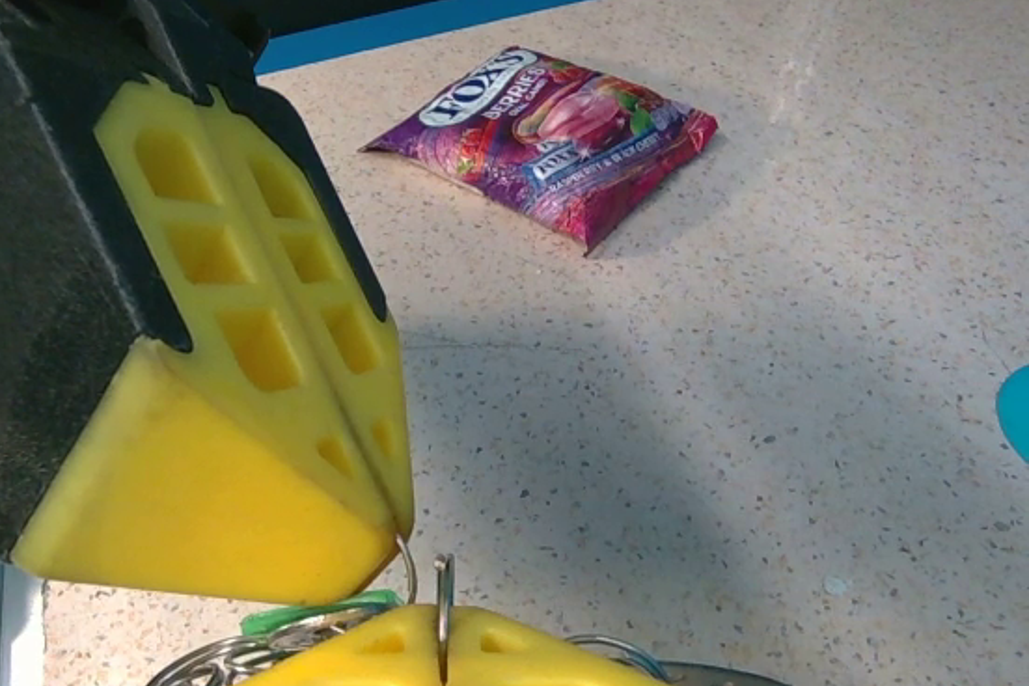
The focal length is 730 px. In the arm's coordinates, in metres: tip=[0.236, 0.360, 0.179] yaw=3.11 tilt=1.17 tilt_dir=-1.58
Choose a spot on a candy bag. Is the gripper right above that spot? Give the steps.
Candy bag: at (563, 142)
Going straight down, the gripper lands: below the image
Offset right in the image ≈ 0.060 m
Offset up in the image ≈ 0.316 m
Image right, in the arm's axes = (cos(yaw), sin(yaw)) = (cos(3.11), sin(3.11)) = (-1.000, 0.032)
Image up, in the arm's axes = (-sin(yaw), cos(yaw)) = (-0.032, -1.000)
Move = offset right × image right + offset up × image up = 0.060 × (-1.000, 0.032) + 0.316 × (-0.032, -1.000) = (-0.070, -0.314) m
New position = tip + move = (0.236, 0.360) + (-0.070, -0.314) = (0.166, 0.046) m
Length of the move = √((-0.070)² + (-0.314)²) = 0.322 m
Lined up (within 0.02 m)? 0.322 ≥ 0.02, so no
